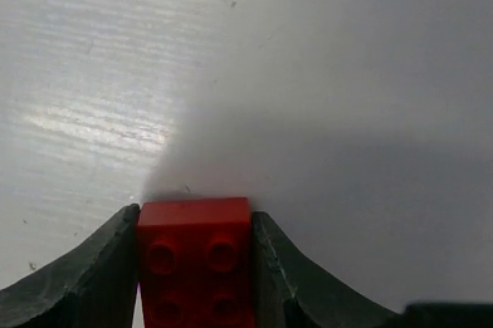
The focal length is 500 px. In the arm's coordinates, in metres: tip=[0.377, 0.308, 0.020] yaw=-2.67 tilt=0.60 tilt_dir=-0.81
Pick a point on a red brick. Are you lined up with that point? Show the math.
Red brick: at (195, 308)
Where the gripper would land if it went straight down: (196, 222)
Offset right in the image: about 0.004 m
Offset up in the image: about -0.019 m
Image right, in the arm's axes = (cos(yaw), sin(yaw)) = (cos(-2.67), sin(-2.67)) = (-0.891, -0.454)
Image up, in the arm's axes = (-sin(yaw), cos(yaw)) = (0.454, -0.891)
Move = offset right * image right + offset up * image up = 0.004 * (-0.891, -0.454) + (-0.019) * (0.454, -0.891) = (-0.012, 0.015) m
Goal = tip + move = (0.377, 0.308) + (-0.012, 0.015) = (0.365, 0.323) m
Distance to move = sqrt((-0.012)^2 + 0.015^2) = 0.019 m
Lined up (within 0.02 m)? 0.019 < 0.02, so yes
